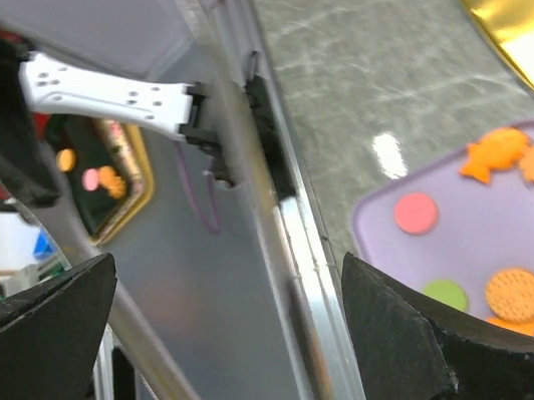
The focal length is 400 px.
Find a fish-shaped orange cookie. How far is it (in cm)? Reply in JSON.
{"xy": [501, 147], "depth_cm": 36.9}
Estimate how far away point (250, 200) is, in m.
0.587
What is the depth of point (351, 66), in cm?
50.6
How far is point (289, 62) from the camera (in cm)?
57.3
